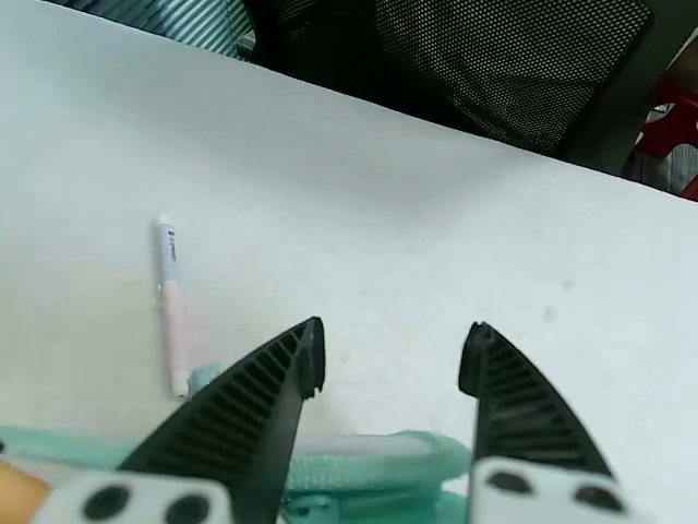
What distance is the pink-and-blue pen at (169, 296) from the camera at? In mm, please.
Roughly 309 millimetres from the viewpoint.

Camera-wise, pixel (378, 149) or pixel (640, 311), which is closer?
Pixel (640, 311) is closer to the camera.

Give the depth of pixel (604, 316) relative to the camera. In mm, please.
320 millimetres from the camera.

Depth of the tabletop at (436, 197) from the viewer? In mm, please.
355 millimetres or so.

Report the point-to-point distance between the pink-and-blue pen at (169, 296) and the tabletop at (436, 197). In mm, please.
193 millimetres or so.

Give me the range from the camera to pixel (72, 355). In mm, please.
Somewhere near 295 millimetres.

